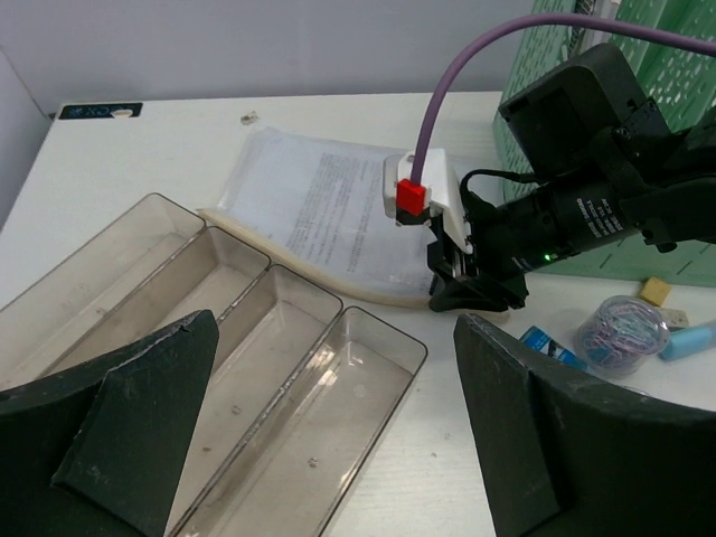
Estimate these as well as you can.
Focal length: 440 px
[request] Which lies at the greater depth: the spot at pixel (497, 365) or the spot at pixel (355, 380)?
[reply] the spot at pixel (355, 380)
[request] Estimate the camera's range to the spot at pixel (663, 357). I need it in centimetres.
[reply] approx. 41.3 cm
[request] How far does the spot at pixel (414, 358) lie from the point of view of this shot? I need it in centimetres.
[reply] approx. 37.5 cm
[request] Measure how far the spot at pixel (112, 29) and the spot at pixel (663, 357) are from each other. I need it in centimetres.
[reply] approx. 73.0 cm
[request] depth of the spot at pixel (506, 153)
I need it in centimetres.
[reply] approx. 54.8 cm
